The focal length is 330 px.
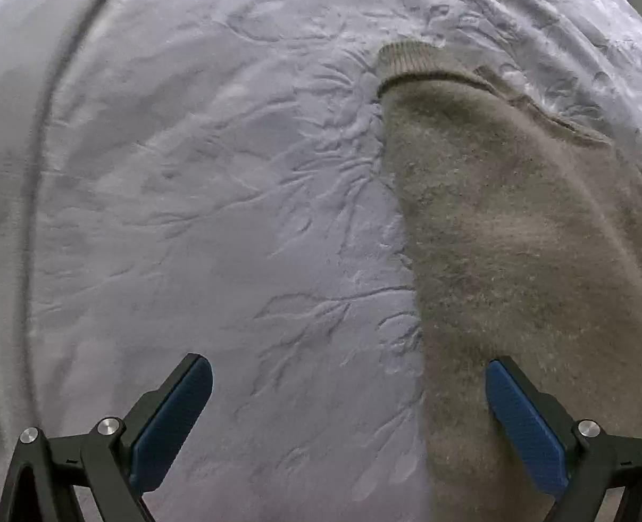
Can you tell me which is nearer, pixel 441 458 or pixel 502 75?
pixel 441 458

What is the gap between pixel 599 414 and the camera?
0.09m

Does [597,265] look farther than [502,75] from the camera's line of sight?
No

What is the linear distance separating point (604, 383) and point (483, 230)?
91mm

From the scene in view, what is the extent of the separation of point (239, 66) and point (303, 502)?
0.779 ft

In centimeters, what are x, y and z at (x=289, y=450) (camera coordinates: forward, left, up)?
(13.3, 1.6, -8.7)

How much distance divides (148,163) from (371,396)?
16.6 cm

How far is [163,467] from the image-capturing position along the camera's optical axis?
0.07 metres

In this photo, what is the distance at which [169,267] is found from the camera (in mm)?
149

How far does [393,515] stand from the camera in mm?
124

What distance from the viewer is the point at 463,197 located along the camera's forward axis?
12.5 cm

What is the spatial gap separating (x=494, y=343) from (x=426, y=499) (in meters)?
0.09

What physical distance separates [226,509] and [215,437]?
0.139ft

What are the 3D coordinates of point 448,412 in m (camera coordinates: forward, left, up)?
(0.114, -0.050, -0.061)

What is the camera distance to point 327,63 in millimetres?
166

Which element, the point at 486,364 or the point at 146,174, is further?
the point at 146,174

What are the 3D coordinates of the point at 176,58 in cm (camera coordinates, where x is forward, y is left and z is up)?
(16.7, 9.5, 12.9)

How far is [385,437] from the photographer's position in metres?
0.14

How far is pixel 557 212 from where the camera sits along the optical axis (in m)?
0.12

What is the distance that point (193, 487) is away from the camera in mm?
127

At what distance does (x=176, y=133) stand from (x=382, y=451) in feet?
0.64
